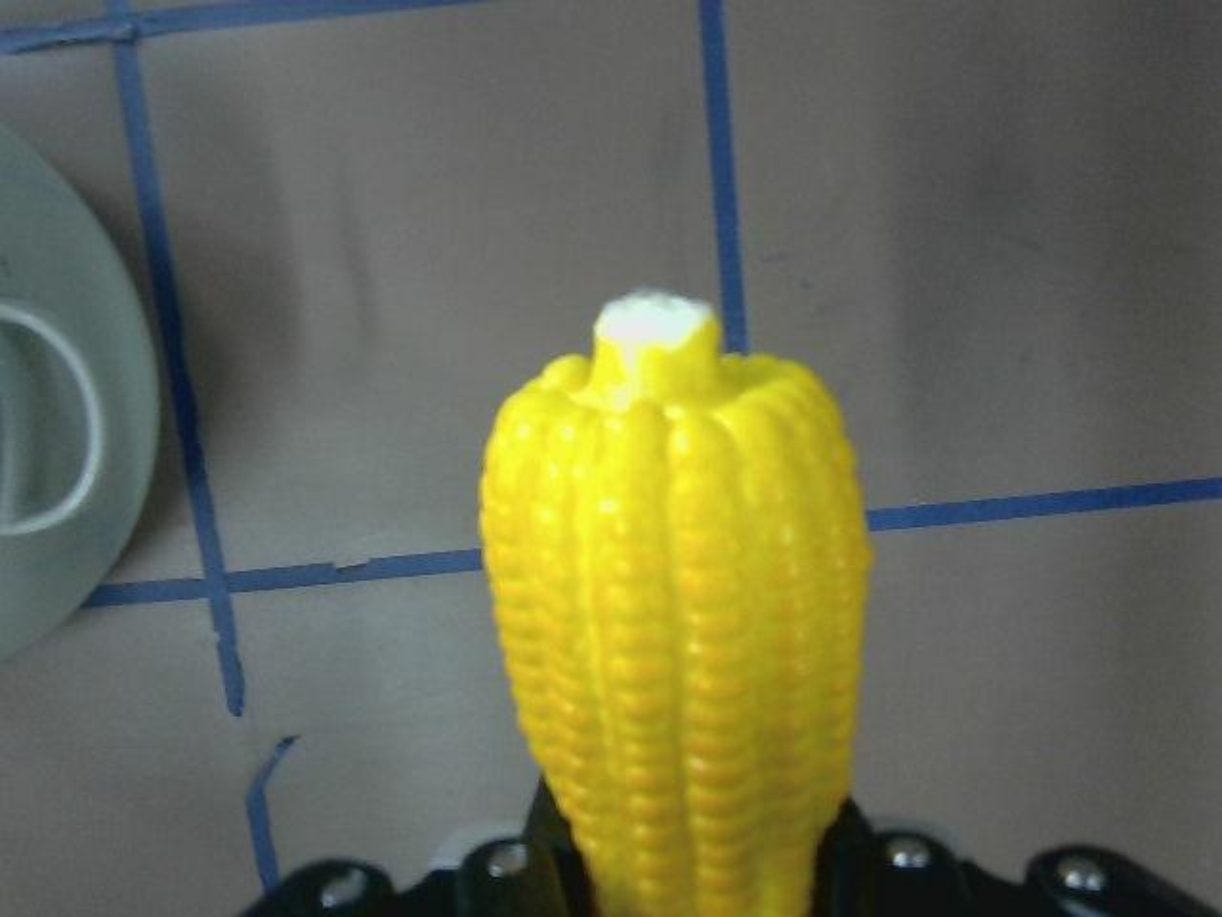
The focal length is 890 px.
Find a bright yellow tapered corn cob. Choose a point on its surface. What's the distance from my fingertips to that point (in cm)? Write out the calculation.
Where the fingertips would meet: pixel (680, 780), depth ≈ 16.0 cm
Bright yellow tapered corn cob: pixel (676, 549), depth ≈ 9.8 cm
Ahead = object depth - fingertip depth = 9.8 - 16.0 = -6.2 cm
Right of the fingertips ≈ -0.5 cm
Down from the fingertips ≈ -4.8 cm
Total distance = sqrt(ahead^2 + right^2 + down^2) = sqrt((-6.2)^2 + (-0.5)^2 + (-4.8)^2) = 7.9 cm
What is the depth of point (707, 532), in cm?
9.7
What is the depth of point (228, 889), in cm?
42.9
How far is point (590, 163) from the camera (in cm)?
37.0
